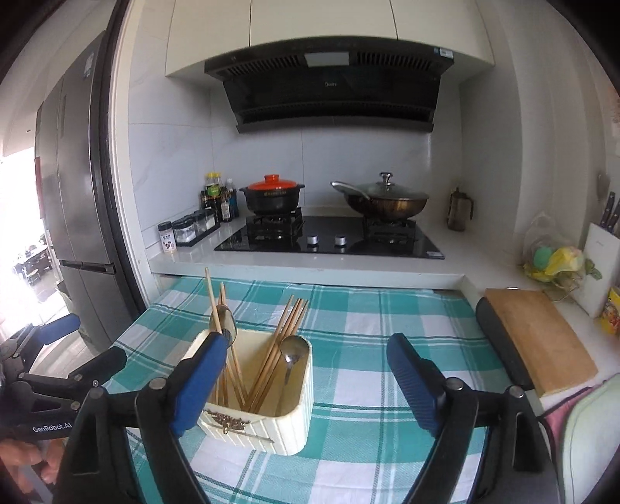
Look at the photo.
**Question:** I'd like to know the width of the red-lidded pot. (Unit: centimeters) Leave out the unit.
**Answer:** 20.1

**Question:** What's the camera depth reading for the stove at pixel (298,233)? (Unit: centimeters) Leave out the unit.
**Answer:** 88.1

